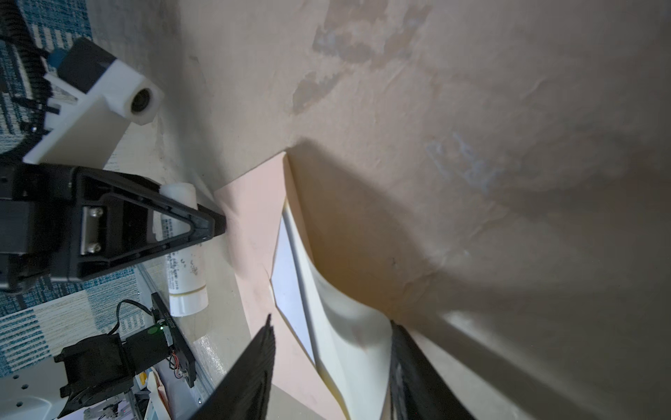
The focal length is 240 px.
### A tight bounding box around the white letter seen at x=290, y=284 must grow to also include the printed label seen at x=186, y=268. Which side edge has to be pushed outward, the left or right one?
left

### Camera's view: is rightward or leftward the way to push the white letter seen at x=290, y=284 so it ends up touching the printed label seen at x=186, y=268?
leftward

